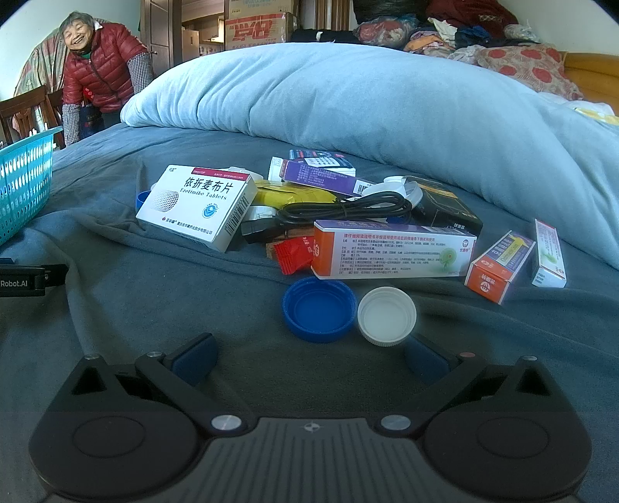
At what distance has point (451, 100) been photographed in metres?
0.265

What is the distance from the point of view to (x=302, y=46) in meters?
0.395

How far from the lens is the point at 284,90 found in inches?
15.80

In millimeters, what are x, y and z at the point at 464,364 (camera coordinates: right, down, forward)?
(48, 29, 77)

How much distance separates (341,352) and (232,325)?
59 mm

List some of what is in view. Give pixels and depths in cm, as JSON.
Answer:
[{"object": "boxes", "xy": [391, 252], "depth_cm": 16.2}]

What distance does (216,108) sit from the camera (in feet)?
1.627

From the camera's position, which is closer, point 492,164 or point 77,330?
point 77,330

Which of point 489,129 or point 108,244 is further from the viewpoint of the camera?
point 489,129

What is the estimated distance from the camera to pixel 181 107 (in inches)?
21.72

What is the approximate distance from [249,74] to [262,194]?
392mm

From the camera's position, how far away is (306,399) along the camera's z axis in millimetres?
120

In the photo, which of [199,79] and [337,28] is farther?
[337,28]

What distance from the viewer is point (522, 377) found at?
0.218 ft

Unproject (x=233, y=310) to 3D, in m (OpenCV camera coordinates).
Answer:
(-0.043, 0.022, 0.159)

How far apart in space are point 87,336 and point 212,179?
0.471ft

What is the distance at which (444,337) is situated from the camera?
0.146 m

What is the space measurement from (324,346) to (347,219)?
0.080m
